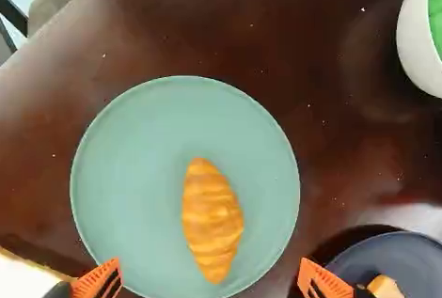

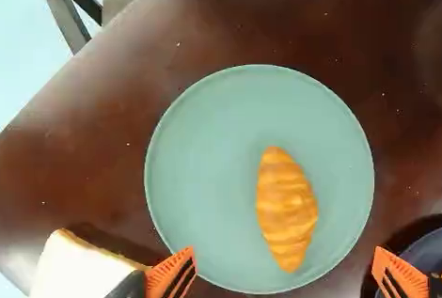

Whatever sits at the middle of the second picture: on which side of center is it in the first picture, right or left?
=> left
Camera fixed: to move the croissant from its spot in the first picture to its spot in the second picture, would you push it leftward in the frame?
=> no
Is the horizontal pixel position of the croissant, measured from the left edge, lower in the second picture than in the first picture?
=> no
